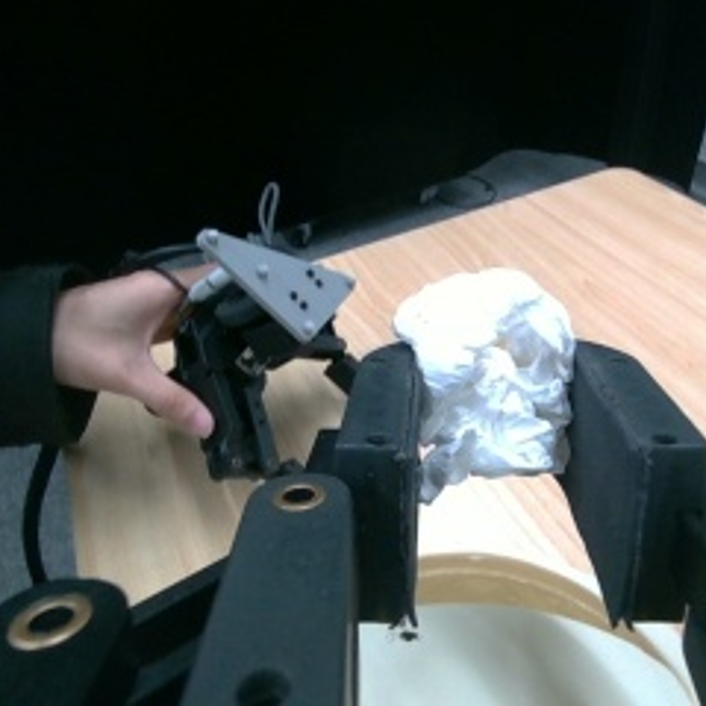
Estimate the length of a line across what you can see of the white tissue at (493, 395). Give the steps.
True size ≈ 3.2 cm
Edge pixels: (474, 274), (506, 472)
Size in the image = sqrt((506 - 474)^2 + (472 - 274)^2) = 201 px
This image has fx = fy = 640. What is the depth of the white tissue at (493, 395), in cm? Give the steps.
Distance from the camera = focal length * true size / size in the image = 640 * 3.2 / 201 = 10.2 cm
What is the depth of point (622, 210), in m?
0.638
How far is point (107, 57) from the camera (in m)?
1.188
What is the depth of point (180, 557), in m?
0.357
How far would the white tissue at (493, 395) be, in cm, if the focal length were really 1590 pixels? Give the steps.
Distance from the camera = focal length * true size / size in the image = 1590 * 3.2 / 201 = 25.3 cm
